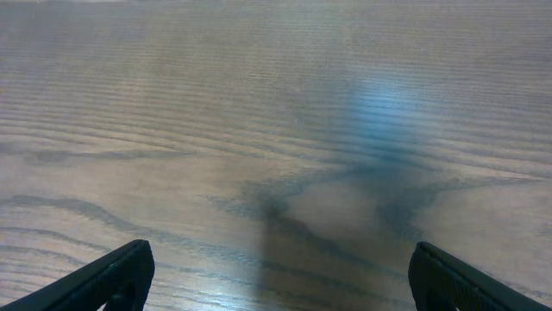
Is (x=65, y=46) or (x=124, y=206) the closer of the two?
(x=124, y=206)

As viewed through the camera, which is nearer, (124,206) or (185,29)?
(124,206)

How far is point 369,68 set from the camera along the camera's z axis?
9.57 inches

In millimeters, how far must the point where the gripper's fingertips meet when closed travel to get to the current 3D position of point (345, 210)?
115

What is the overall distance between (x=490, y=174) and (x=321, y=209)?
0.401 feet

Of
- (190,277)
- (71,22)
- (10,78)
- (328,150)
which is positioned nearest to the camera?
(190,277)

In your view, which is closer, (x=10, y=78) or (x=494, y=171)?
(x=494, y=171)

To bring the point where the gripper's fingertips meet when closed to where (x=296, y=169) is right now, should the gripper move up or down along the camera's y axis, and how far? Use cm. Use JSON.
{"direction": "up", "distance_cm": 2.3}

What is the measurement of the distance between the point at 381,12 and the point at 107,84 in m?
0.276

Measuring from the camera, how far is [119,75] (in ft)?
0.903

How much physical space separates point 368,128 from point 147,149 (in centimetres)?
18.5

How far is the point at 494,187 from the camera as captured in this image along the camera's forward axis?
19.3 cm

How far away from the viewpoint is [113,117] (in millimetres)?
256

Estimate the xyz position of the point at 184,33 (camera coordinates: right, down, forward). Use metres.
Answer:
(-0.097, -0.127, 0.288)

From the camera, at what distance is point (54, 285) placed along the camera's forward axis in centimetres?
6.2

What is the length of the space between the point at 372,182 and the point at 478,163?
3.04 inches

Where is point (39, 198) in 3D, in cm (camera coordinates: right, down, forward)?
(-20.0, 3.6, 23.2)

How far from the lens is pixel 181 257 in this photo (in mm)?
200

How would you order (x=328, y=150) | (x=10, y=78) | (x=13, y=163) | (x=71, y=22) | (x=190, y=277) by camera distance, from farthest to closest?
(x=71, y=22) > (x=10, y=78) > (x=13, y=163) > (x=328, y=150) > (x=190, y=277)

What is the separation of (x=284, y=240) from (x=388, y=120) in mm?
123

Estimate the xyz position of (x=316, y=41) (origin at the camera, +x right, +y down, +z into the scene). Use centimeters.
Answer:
(3.6, -10.8, 26.2)

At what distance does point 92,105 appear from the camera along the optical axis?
0.264 m

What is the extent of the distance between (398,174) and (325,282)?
9.1cm

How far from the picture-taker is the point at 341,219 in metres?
0.197

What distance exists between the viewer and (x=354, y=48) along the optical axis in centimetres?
25.3

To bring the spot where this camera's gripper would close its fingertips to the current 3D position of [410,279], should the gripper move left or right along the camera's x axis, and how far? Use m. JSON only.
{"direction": "right", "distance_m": 0.046}

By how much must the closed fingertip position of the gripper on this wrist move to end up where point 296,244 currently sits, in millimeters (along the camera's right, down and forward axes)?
(14, 27, 99)
